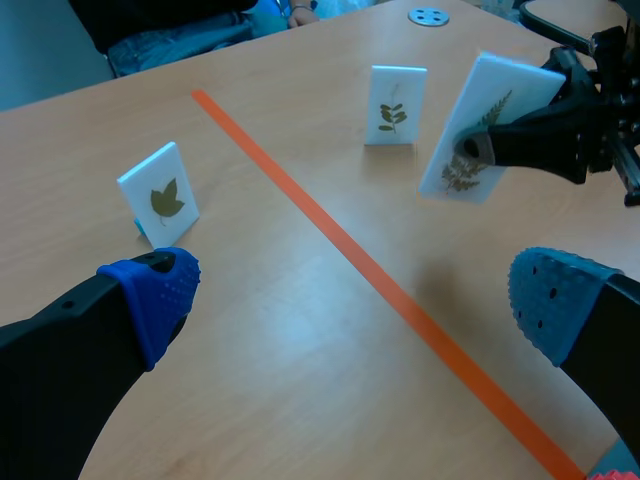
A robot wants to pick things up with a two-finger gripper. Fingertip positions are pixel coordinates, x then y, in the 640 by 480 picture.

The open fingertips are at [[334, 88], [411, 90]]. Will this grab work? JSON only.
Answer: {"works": false, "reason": "finger_hits_object"}

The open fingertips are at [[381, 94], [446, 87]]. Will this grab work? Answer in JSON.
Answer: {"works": false, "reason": "finger_hits_object"}

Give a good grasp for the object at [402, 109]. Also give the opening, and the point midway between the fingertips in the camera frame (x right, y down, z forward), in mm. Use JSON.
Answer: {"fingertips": [[356, 91], [435, 96]], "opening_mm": 90, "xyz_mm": [82, -174, 443]}

